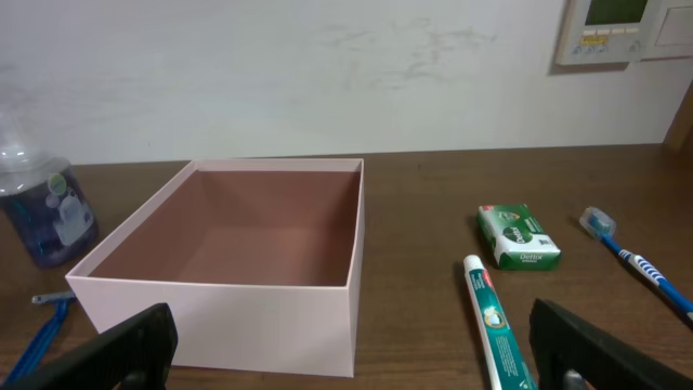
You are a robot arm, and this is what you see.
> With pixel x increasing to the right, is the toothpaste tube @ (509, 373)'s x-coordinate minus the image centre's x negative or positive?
positive
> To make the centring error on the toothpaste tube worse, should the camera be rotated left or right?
left
